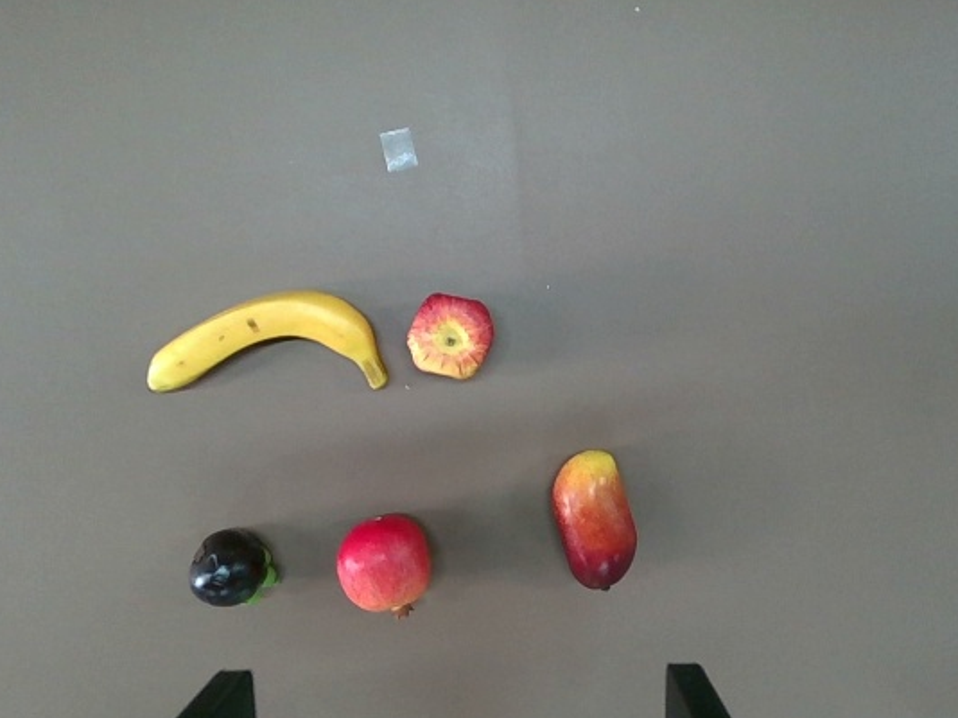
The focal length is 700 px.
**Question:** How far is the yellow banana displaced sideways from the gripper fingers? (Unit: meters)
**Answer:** 0.139 m left

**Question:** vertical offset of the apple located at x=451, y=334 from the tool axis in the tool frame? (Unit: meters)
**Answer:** 0.093 m up

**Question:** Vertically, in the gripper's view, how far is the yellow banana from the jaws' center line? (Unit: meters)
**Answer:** 0.108 m up

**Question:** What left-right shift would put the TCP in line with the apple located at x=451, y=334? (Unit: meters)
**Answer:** 0.034 m left

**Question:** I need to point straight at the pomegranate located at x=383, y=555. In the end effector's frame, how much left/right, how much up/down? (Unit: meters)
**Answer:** 0.092 m left / 0.083 m down

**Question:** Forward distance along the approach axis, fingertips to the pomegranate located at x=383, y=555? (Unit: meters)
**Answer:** 0.391 m

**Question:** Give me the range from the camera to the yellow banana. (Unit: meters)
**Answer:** 0.541 m

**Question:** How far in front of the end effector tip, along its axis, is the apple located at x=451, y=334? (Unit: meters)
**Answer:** 0.370 m

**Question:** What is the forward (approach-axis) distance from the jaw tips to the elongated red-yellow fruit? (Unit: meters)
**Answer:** 0.407 m

